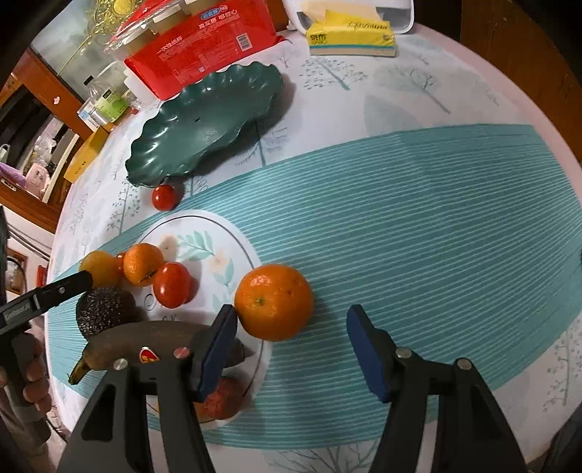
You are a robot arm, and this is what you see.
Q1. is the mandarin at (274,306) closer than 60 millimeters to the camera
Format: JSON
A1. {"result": false}

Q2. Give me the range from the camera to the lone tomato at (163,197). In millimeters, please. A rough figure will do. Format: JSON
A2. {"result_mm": 189}

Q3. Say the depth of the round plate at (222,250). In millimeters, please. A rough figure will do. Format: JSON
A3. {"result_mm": 172}

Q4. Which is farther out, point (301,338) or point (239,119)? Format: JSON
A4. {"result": "point (239,119)"}

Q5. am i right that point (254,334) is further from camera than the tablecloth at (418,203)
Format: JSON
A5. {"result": false}

